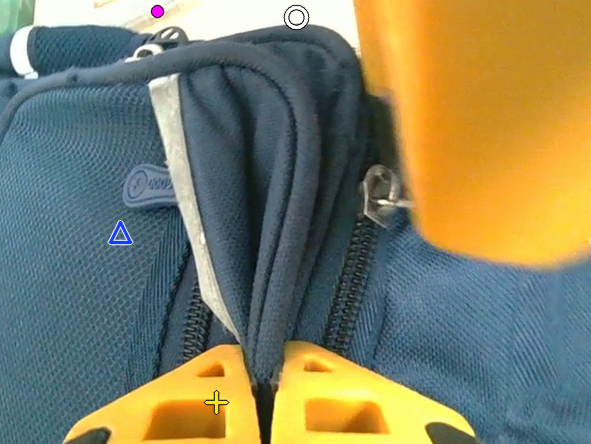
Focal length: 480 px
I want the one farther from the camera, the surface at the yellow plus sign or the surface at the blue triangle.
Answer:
surface at the blue triangle
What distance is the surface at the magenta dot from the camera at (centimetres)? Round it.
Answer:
35
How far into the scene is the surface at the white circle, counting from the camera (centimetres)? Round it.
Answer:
32
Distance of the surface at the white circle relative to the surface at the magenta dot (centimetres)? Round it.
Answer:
11
